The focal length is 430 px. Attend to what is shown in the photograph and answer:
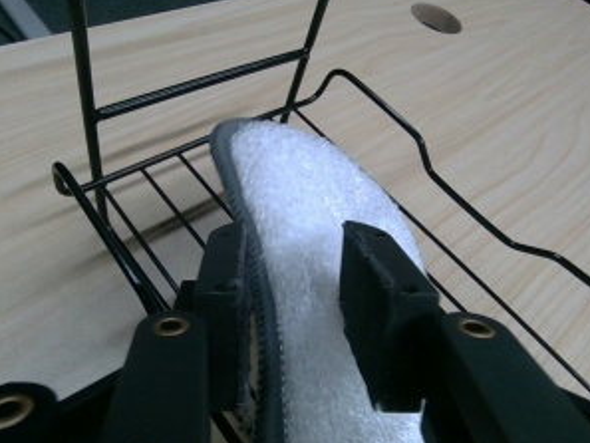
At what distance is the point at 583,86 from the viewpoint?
1.322 ft

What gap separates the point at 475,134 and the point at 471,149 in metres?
0.020

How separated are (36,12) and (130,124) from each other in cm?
134.4

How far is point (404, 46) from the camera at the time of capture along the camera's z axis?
35.7 cm

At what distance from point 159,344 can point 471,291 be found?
0.198 m

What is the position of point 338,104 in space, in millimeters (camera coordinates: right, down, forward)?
(28, -77, 288)

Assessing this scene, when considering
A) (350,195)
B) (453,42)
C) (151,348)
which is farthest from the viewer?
(453,42)

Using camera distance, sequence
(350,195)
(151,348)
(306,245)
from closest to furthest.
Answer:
(151,348) < (306,245) < (350,195)

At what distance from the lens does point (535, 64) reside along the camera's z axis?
0.402 meters

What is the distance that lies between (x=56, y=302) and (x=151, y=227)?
5.2 cm

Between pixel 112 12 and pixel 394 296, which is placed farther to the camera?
pixel 112 12

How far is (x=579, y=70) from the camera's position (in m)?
0.419

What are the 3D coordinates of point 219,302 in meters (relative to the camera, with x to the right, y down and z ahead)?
(-0.013, 0.014, 0.074)

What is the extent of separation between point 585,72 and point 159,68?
386mm

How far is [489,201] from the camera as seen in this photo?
0.898ft

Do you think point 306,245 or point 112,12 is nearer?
point 306,245

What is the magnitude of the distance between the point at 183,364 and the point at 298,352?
0.043 m

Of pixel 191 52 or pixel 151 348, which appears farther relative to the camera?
pixel 191 52

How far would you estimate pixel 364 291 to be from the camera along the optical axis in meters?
0.089

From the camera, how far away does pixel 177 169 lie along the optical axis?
21.8cm

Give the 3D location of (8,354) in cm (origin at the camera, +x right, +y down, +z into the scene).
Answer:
(-10.4, 4.8, 14.6)

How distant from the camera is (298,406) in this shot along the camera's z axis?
0.300ft

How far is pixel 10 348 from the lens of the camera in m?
0.148
